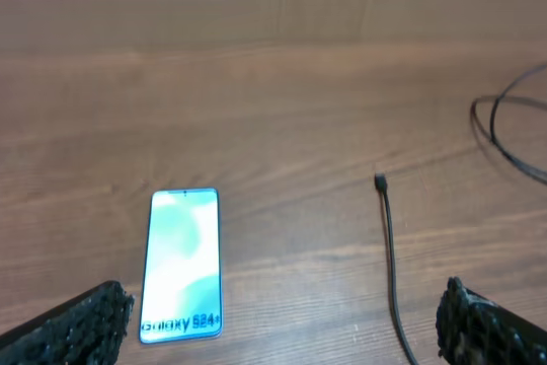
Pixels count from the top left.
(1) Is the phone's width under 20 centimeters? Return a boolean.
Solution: True
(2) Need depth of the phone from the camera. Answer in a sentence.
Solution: The depth of the phone is 30.7 centimeters.
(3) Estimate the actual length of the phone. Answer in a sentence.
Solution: The overall length of the phone works out to 15.6 centimeters.
